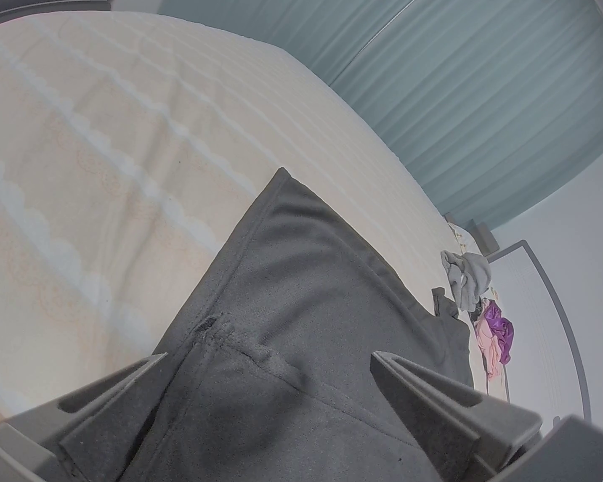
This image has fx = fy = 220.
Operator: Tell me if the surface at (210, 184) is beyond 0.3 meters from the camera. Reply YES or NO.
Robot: NO
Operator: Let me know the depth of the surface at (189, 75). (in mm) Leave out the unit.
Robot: 237
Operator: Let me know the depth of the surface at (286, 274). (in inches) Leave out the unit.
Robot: 6.8
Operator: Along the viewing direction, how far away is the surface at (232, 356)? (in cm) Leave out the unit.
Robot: 11.2
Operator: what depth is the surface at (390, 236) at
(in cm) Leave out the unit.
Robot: 38.8
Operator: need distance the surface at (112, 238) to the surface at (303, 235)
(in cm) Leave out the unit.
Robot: 15.7
